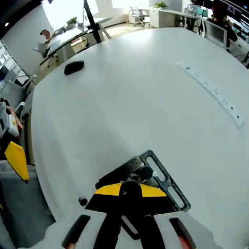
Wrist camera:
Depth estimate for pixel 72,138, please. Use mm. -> 259 mm
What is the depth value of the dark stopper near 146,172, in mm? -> 138 mm
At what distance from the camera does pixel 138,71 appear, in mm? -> 323 mm
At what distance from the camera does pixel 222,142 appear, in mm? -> 186 mm
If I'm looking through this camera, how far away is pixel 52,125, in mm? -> 291 mm
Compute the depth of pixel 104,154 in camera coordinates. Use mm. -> 227 mm
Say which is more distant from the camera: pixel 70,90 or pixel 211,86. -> pixel 70,90
